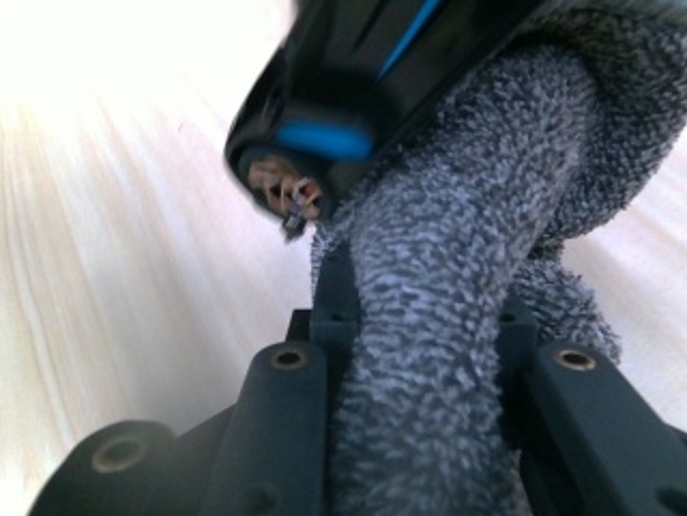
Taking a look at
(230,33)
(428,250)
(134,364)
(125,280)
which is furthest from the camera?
(230,33)

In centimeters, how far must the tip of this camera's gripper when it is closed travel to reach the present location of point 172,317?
10.5

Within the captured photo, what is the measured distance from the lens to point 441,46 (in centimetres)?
6.5

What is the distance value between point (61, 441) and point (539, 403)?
0.164 metres

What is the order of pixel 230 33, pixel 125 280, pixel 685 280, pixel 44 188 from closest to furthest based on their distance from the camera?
1. pixel 685 280
2. pixel 125 280
3. pixel 44 188
4. pixel 230 33

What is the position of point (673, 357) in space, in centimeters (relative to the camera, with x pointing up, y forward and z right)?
(-3.0, 13.4, 9.8)

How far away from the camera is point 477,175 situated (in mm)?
77

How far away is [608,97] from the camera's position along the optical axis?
0.295ft

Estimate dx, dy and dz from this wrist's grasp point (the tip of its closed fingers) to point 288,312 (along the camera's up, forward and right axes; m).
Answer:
(-0.013, 0.058, -0.033)

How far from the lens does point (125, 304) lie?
0.188 meters

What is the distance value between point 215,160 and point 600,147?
0.565 ft

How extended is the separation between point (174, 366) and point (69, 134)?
16.4 cm

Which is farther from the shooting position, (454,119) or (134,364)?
(134,364)

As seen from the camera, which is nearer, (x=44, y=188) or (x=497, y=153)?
(x=497, y=153)

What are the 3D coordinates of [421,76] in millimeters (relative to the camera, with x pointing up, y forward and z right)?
(27, 70, 12)

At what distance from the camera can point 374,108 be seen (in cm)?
7.9

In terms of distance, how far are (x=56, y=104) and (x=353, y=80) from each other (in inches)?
10.54

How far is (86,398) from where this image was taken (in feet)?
0.555

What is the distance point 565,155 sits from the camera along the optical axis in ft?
0.286

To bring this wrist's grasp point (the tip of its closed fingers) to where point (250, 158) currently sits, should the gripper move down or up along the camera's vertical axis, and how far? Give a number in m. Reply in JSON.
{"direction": "up", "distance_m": 0.027}

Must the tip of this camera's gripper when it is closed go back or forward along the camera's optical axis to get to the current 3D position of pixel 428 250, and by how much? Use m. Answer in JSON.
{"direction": "back", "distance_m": 0.040}

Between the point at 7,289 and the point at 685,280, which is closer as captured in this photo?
the point at 685,280

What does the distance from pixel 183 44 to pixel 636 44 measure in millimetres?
268

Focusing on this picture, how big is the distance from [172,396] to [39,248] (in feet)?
0.354

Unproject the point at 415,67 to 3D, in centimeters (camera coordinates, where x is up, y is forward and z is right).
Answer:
(3.0, 7.2, 1.1)

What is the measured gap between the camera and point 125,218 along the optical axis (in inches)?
8.44

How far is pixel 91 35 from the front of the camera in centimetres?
31.3
